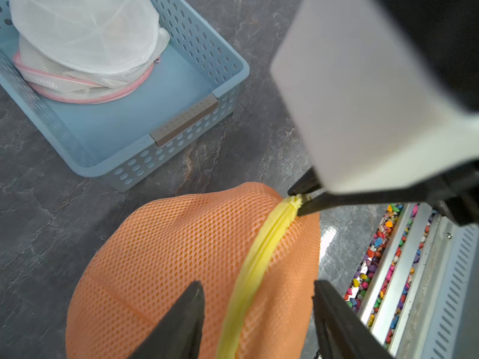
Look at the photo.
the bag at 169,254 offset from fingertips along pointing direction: 2.7 cm
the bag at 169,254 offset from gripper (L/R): 5.3 cm left
